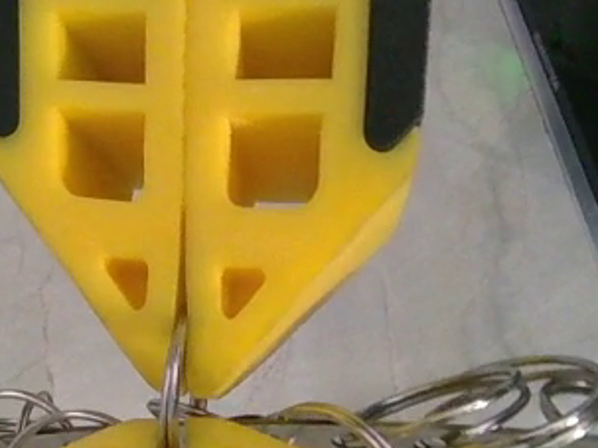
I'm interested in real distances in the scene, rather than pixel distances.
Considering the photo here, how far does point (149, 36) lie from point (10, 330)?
0.935 ft

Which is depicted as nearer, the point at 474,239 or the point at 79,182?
the point at 79,182

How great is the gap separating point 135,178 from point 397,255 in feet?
0.894

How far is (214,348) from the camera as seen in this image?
0.287 ft

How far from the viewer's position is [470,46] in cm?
44.8

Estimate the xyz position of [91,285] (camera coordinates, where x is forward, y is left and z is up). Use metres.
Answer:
(0.087, 0.024, -0.007)

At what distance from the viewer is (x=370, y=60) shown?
0.271 feet

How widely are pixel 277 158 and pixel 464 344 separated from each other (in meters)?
0.259

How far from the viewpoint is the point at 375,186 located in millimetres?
84

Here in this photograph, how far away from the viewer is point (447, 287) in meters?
0.353

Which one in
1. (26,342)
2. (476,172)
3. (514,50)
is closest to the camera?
(26,342)

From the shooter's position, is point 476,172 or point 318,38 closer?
point 318,38

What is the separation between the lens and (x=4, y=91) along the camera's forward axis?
84 millimetres

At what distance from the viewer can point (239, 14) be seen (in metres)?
0.083

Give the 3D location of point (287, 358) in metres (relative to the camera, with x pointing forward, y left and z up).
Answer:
(0.330, 0.006, -0.055)

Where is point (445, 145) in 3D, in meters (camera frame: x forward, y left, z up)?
(0.404, -0.072, 0.040)

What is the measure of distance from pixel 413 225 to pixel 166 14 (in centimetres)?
29.9

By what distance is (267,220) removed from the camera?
0.279 feet

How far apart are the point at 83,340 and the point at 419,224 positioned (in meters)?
0.162

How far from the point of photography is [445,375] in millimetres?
328

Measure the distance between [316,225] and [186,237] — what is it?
0.014 m

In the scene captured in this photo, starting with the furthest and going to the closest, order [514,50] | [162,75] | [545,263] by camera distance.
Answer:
[514,50], [545,263], [162,75]
